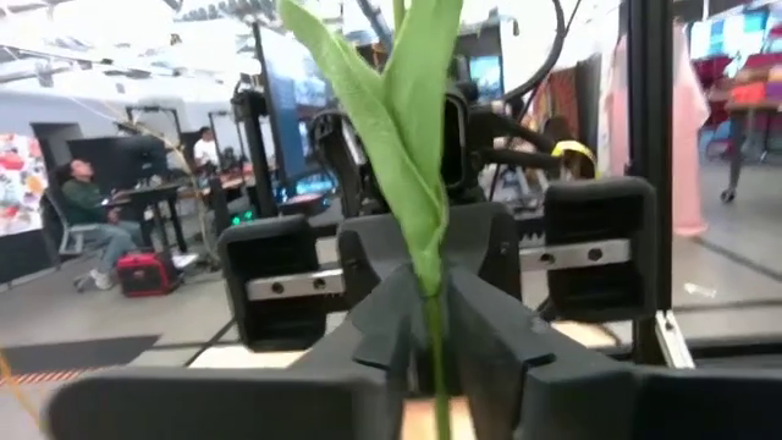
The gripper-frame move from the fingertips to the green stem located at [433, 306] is 0.0 inches to the right, 0.1 inches down and 0.1 inches back.
